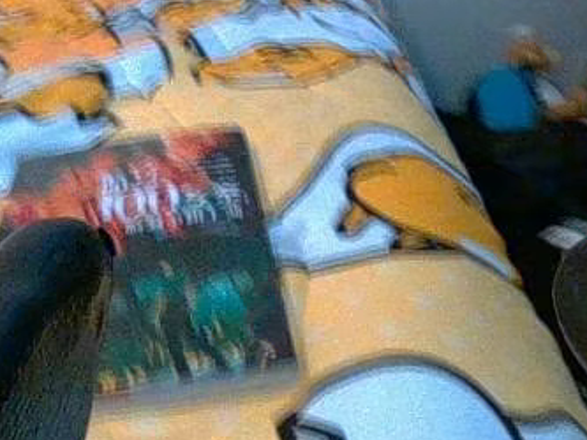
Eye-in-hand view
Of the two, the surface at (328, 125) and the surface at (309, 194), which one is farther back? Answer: surface at (328, 125)
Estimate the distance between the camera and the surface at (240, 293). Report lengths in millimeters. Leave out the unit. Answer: 330
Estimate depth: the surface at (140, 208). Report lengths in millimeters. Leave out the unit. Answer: 385
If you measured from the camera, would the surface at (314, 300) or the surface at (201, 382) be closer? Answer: surface at (201, 382)
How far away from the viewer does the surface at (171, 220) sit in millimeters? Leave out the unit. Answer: 375
